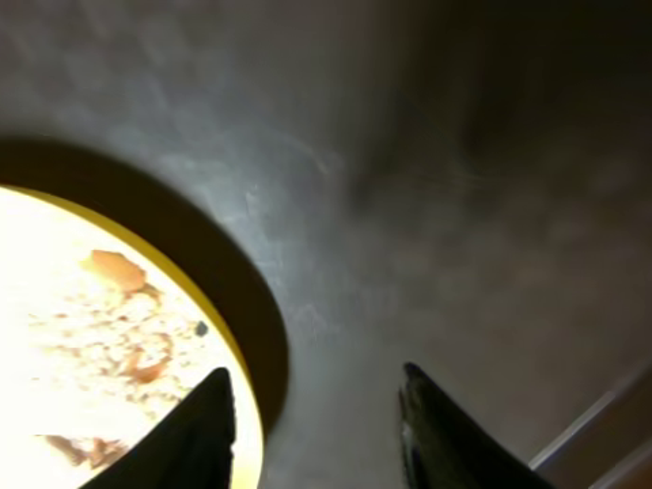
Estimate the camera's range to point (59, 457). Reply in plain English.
It's about 7.4 inches away.
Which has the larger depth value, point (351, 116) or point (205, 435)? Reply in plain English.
The farther one is point (351, 116).
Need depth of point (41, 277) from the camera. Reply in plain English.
The depth is 6.0 inches.
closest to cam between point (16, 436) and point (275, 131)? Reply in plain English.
It looks like point (275, 131) is nearer.
